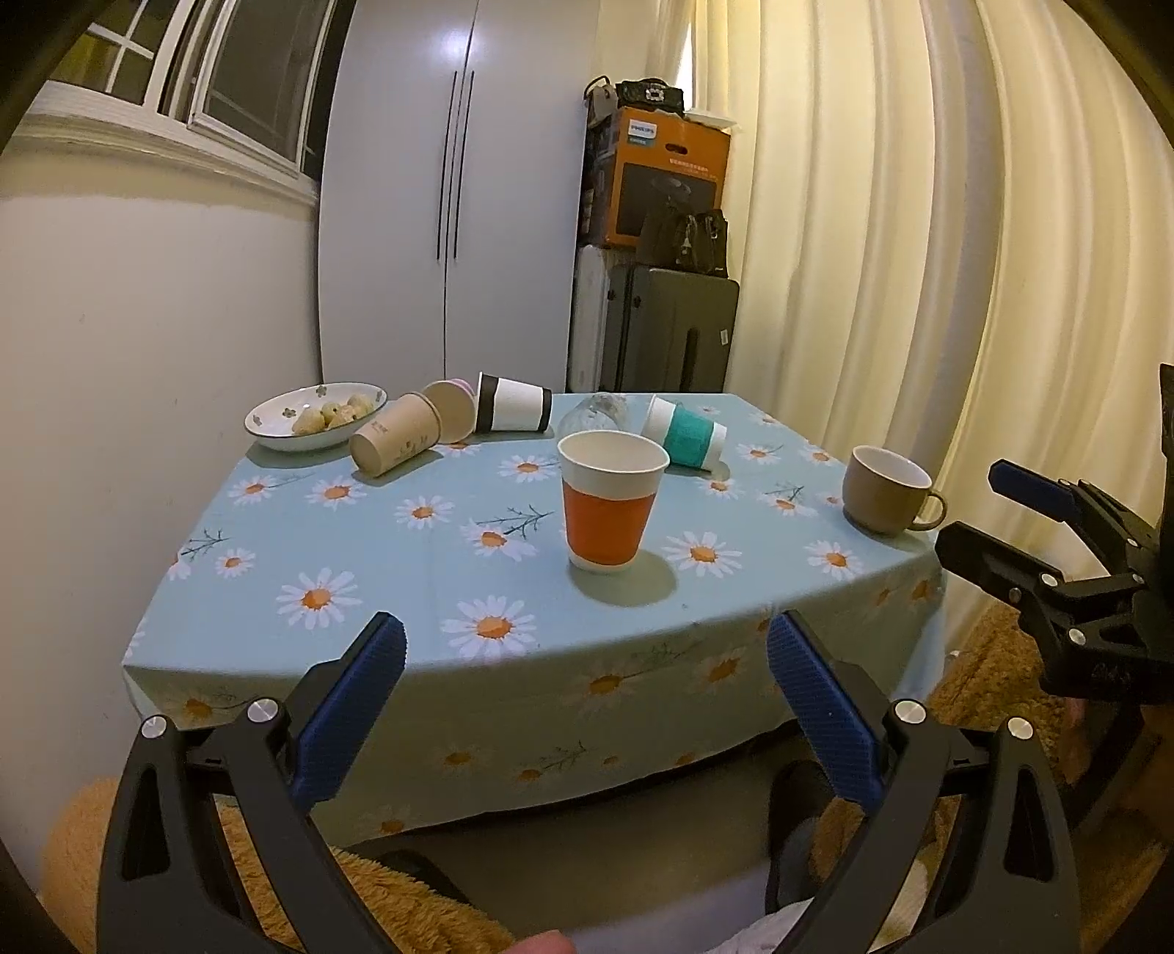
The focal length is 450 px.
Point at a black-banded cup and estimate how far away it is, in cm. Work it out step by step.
Position in the image: (512, 402)
Endpoints: (478, 404), (550, 407)
Apparent size = √((550 - 478)² + (407 - 404)²) = 72 px
Actual size ≈ 8.8 cm
Depth = focal length · actual size / apparent size = 450 · 8.8 / 72 = 55.0 cm
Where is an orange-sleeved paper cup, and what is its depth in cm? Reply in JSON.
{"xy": [611, 501], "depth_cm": 30.0}
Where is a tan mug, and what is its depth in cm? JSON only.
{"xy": [886, 490], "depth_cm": 38.2}
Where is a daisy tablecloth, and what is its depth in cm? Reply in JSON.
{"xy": [382, 544], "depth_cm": 34.1}
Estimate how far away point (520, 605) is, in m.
0.300
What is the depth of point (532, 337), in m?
1.737
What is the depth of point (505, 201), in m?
1.431
